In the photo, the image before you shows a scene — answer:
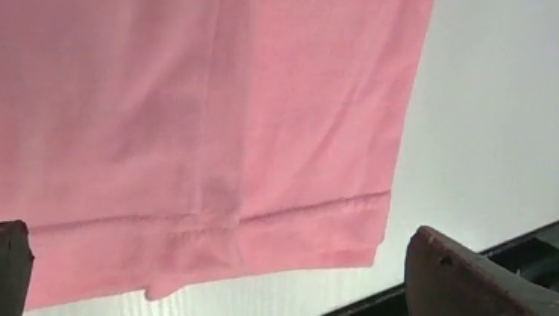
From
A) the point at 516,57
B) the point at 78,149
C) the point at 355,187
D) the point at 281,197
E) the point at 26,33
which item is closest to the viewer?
the point at 26,33

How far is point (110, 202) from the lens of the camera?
0.220m

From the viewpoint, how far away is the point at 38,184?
202mm

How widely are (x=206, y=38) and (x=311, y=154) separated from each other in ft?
0.232

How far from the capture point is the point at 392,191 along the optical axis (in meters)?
0.303

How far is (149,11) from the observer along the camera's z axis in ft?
0.653

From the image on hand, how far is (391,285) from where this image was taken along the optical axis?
336mm

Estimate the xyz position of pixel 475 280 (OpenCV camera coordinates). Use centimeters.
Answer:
(3.3, 2.1, 11.4)

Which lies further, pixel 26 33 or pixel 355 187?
pixel 355 187

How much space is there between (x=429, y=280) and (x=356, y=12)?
5.30 inches

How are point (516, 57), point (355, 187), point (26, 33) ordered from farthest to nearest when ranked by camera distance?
point (516, 57) → point (355, 187) → point (26, 33)

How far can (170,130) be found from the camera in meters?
0.221

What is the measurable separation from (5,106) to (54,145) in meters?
0.021

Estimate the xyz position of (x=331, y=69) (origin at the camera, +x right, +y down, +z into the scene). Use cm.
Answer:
(1.9, -3.3, 25.0)

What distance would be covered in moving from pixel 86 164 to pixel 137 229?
1.34 inches

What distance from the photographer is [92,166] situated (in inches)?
8.28

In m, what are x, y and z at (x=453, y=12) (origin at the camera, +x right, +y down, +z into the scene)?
(0.070, -0.060, 0.276)

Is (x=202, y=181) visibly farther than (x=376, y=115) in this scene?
No

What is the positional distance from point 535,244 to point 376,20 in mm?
210

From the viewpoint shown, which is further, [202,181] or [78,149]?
[202,181]

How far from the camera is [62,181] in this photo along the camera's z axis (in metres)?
0.207

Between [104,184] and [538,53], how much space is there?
216 mm

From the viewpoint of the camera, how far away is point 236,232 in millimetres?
256
